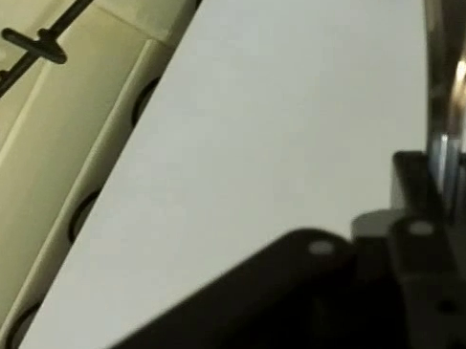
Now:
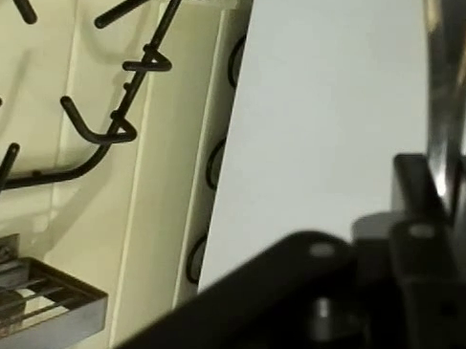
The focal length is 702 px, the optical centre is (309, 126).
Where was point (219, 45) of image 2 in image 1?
[131, 81]
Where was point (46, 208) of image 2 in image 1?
out of view
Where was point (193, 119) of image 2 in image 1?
[74, 153]
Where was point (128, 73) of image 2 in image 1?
[11, 57]
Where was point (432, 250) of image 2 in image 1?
on the gripper
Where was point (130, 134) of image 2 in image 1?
out of view
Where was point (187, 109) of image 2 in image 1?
[70, 137]
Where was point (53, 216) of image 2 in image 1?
out of view
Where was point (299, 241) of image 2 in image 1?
on the gripper
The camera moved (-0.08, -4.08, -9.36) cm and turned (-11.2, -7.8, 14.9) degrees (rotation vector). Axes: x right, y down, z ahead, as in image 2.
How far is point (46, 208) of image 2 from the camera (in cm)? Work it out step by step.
In image 1: out of view, so can't triangulate
Estimated depth: about 51.2 cm
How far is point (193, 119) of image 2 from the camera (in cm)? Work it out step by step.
In image 1: (74, 153)
Lens distortion: small
Without the rotation = (74, 153) rotated by (11.2, 7.8, -14.9) degrees = (172, 64)
Parallax in y = 64 - 119 = -55 px
Pixels from centre = 64 - 126 = -62 px
Depth = (focal length * move down - pixels from centre * move ahead) / parallax = (702 * (-4.08) - (-62) * (-9.36)) / (-55) = (-2864.16 - 580.32) / (-55) = -3444.48 / (-55) = 62.6 cm
